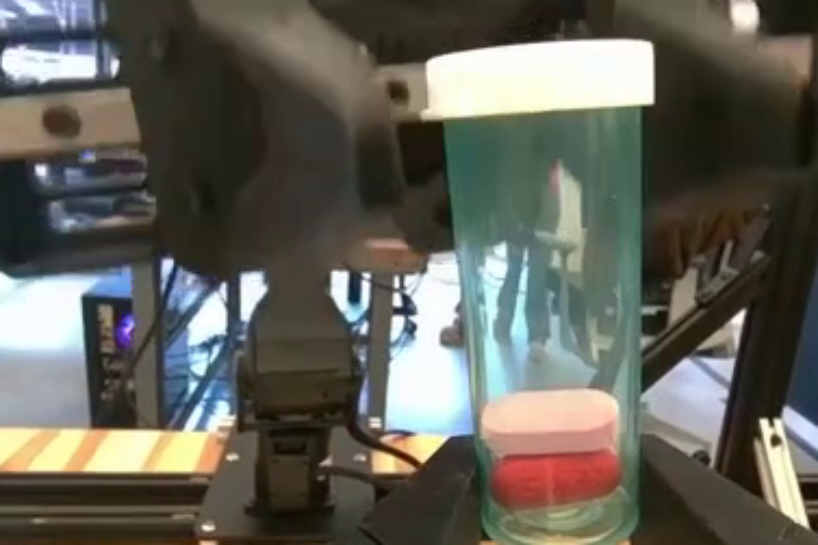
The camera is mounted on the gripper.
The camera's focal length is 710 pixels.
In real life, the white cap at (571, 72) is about 2.6 cm long.
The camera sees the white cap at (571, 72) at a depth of 7.7 cm.
